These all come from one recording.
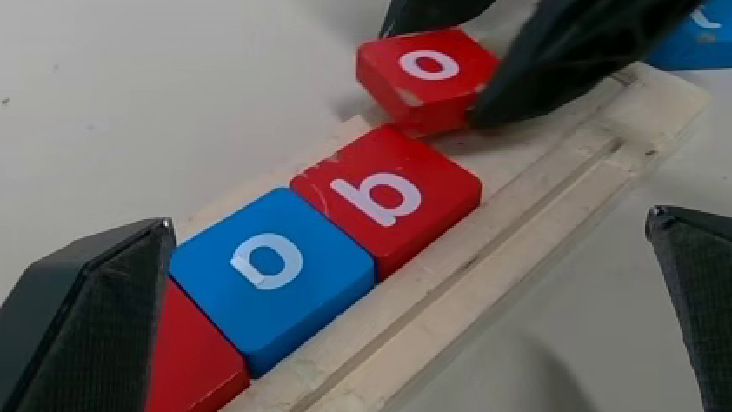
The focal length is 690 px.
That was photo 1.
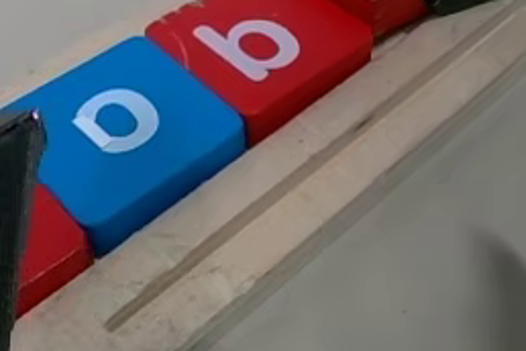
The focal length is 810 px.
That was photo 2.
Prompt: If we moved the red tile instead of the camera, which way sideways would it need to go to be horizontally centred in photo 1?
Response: Right

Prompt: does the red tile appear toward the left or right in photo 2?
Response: Left

